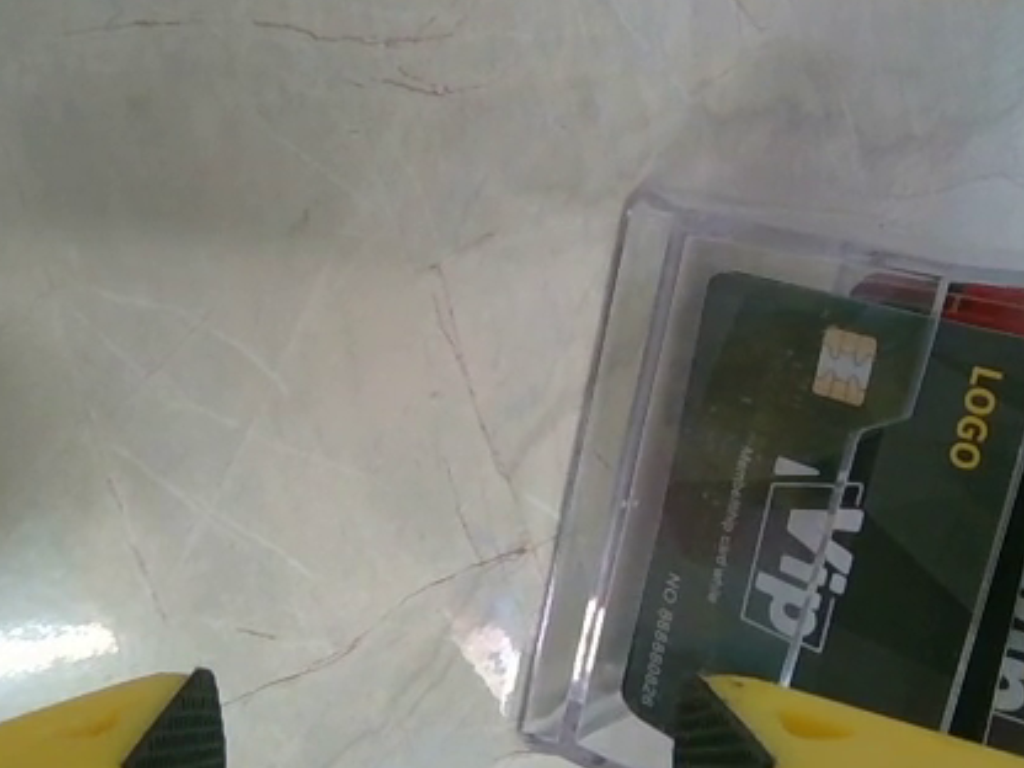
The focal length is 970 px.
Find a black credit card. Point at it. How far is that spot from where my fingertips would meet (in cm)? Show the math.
Where the fingertips would meet: pixel (449, 725), depth ≈ 9.3 cm
Black credit card: pixel (796, 368), depth ≈ 16.6 cm
Ahead = object depth - fingertip depth = 16.6 - 9.3 = 7.3 cm
Right of the fingertips ≈ 6.0 cm
Down from the fingertips ≈ -3.4 cm
Total distance = √(ahead² + right² + down²) = √(7.3² + 6.0² + (-3.4)²) = 10.0 cm
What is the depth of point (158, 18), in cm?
9.9
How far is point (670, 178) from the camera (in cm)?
16.6
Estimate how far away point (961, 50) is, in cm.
22.8
